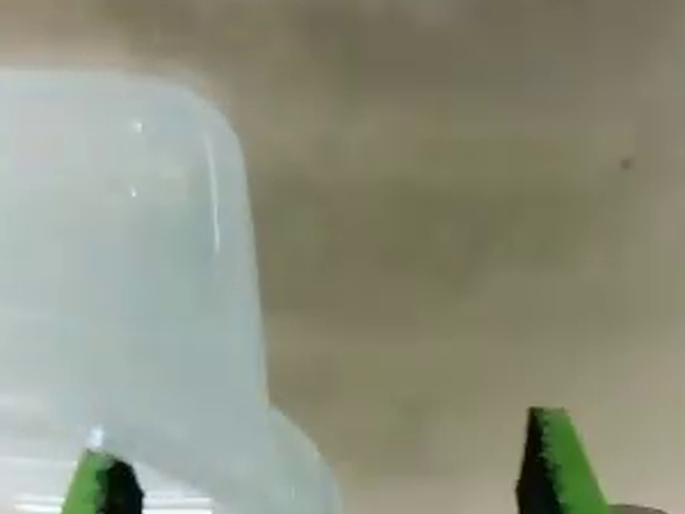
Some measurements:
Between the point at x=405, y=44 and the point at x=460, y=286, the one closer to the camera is the point at x=405, y=44.
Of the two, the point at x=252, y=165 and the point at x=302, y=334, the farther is the point at x=302, y=334.
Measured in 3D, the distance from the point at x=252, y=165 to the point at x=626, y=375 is 12.2 cm.
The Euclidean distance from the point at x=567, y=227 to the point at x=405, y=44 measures 6.1 cm.
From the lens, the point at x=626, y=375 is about 22.3 cm away.
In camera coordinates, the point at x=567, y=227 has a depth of 18.8 cm.
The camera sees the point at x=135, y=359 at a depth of 21.0 cm.
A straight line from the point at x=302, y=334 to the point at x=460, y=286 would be 4.1 cm long.
